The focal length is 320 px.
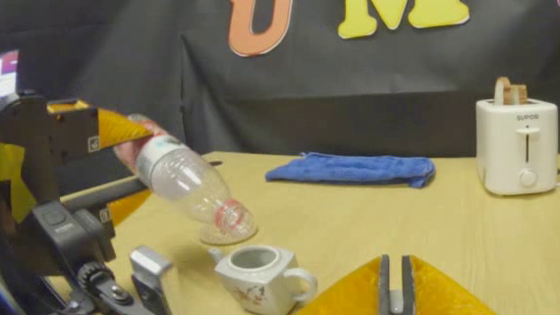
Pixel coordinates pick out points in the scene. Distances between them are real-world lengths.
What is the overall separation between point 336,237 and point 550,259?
26.6cm

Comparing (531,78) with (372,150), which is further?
(372,150)

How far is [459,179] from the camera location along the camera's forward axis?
0.53 meters

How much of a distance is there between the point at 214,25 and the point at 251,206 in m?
0.94

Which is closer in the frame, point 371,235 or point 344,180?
point 371,235

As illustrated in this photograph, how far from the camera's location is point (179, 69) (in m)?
1.35

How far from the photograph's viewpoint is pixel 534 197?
36.7cm

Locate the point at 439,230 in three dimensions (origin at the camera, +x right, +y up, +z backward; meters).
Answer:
(0.199, -0.115, -0.363)

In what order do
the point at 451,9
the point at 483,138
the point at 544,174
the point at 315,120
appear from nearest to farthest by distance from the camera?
the point at 544,174 < the point at 483,138 < the point at 451,9 < the point at 315,120

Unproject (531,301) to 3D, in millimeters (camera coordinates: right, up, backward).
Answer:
(191, -155, -178)

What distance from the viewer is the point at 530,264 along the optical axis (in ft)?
0.75

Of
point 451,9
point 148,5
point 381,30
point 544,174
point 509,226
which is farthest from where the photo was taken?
point 148,5

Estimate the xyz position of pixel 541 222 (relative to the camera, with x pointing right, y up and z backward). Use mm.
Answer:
(323, -112, -295)

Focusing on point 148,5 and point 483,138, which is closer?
point 483,138

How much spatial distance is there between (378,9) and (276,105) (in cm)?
44.4

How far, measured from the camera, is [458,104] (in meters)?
0.60

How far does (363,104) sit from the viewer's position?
30.04 inches

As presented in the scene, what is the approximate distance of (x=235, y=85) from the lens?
1.09 m

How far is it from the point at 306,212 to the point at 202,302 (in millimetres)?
268

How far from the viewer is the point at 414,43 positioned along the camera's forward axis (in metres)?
0.64

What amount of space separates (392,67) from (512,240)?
55.7 centimetres

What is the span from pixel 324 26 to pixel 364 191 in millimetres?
553

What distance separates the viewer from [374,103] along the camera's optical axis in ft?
2.43
